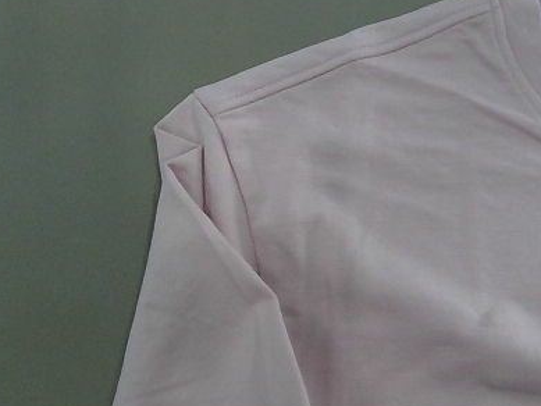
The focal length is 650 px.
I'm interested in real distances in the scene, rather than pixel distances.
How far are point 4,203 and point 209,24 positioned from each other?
4.44 inches

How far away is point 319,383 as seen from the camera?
0.231 meters

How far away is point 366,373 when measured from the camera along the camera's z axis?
0.231m

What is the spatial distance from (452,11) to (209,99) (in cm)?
10.9

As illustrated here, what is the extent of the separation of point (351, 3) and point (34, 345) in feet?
0.616

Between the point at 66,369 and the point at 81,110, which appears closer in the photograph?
the point at 66,369

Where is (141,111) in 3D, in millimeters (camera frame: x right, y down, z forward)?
(-54, -38, 268)

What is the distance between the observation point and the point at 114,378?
9.41 inches

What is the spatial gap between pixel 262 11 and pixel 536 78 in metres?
0.117

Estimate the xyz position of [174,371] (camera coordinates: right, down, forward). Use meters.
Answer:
(-0.034, 0.060, 0.237)

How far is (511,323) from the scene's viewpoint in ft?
0.757

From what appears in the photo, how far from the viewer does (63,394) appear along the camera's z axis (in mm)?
239

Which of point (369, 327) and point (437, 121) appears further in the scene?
point (437, 121)

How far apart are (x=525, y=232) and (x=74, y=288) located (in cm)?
17.1

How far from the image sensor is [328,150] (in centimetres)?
25.5

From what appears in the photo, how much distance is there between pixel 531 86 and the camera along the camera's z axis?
10.07 inches

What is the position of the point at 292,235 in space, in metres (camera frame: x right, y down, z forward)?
(0.008, 0.012, 0.246)

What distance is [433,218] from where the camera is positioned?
24.4 centimetres

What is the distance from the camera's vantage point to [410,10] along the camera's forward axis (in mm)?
272

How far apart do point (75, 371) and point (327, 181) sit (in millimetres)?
117
